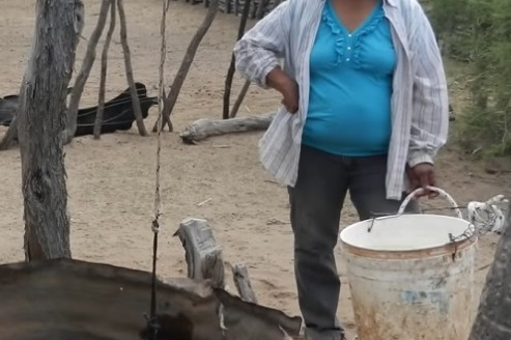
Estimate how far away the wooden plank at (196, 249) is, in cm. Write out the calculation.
Opposite edges: (190, 218), (213, 286)
Real size ≈ 27.2 cm
Apparent size = √((213 − 190)² + (286 − 218)²) = 72 px
Focal length ≈ 970 px
Distance = focal length × real size / apparent size = 970 × 27.2 / 72 = 366.4 cm
